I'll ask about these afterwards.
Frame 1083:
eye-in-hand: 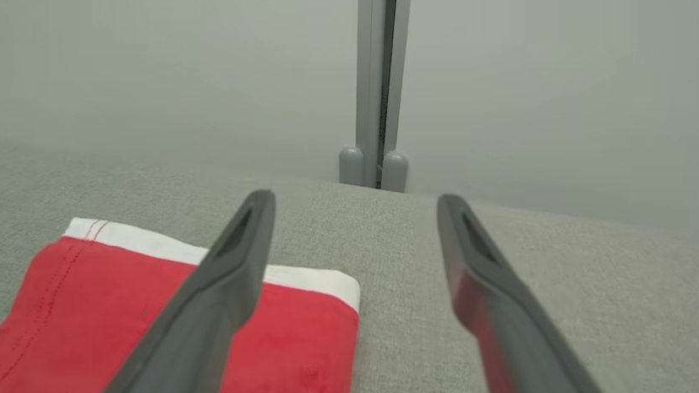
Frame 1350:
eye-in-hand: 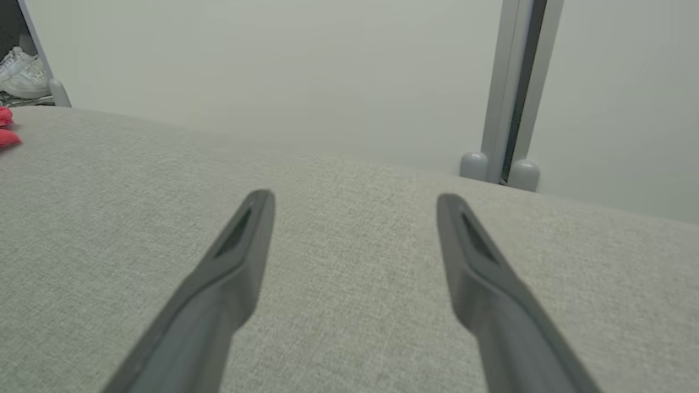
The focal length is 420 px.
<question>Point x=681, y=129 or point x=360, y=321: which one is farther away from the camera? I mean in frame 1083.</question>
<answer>Point x=681, y=129</answer>
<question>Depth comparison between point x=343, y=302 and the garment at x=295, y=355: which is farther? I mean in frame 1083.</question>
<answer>Point x=343, y=302</answer>
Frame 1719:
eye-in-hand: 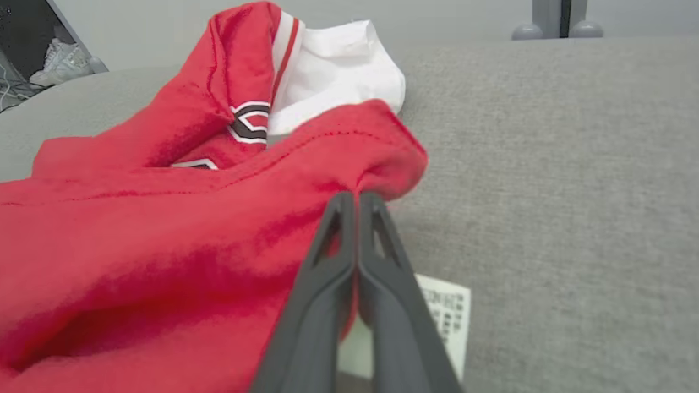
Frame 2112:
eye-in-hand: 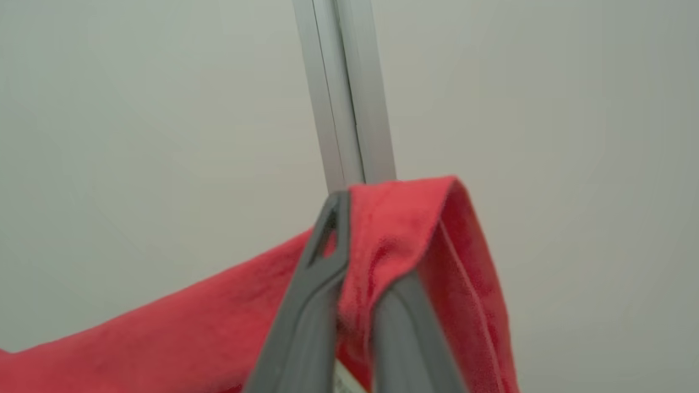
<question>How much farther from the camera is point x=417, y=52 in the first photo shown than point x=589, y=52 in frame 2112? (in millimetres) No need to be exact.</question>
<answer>221 mm</answer>
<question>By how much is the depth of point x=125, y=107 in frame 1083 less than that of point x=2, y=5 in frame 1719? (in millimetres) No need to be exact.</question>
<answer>890 mm</answer>
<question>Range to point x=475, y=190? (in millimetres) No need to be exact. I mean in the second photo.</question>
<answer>314 mm</answer>
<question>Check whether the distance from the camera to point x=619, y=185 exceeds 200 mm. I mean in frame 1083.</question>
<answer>Yes</answer>
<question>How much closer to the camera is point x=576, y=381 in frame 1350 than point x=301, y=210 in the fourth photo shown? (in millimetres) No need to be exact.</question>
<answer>340 mm</answer>
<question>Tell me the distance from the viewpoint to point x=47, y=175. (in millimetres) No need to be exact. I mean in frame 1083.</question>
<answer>368 mm</answer>
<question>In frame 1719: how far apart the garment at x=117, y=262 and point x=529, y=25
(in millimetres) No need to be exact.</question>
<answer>557 mm</answer>
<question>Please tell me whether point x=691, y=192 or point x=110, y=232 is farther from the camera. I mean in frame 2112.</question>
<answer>Point x=110, y=232</answer>
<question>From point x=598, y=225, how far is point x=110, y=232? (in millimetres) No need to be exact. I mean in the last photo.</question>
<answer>492 mm</answer>
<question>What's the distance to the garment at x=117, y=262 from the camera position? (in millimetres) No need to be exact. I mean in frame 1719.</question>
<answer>127 mm</answer>
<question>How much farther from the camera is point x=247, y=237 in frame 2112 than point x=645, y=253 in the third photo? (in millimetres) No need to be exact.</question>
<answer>286 mm</answer>
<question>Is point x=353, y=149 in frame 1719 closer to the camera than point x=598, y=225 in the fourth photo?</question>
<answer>Yes</answer>
